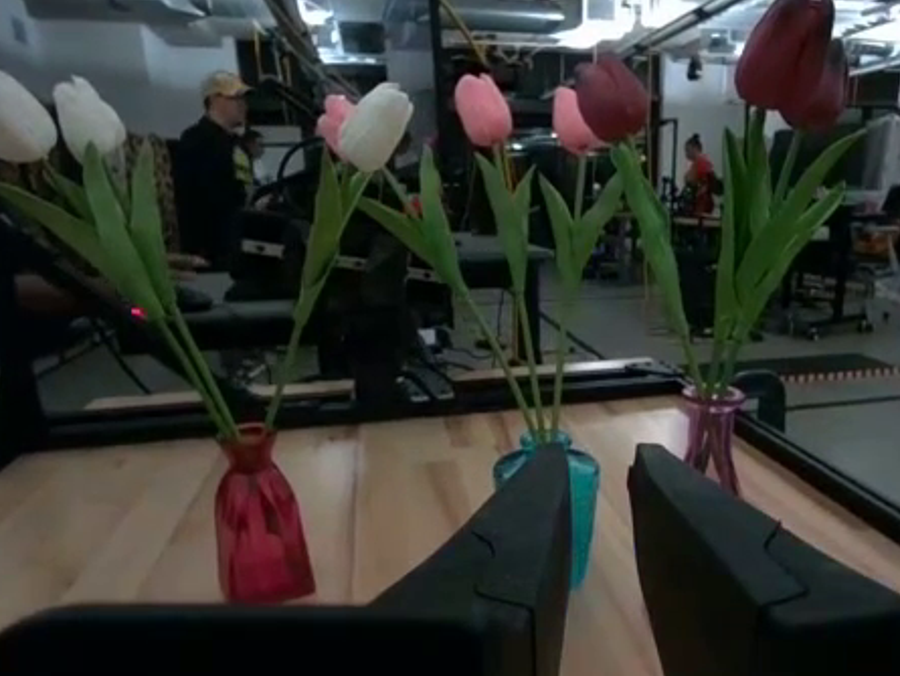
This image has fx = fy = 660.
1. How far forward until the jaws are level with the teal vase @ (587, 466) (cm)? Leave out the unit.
27.3
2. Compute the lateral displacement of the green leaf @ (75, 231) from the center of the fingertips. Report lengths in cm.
left 26.4
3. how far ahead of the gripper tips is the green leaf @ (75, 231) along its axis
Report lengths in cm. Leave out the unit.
25.9
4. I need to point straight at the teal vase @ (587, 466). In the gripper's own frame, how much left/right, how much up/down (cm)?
right 1.8, down 15.5
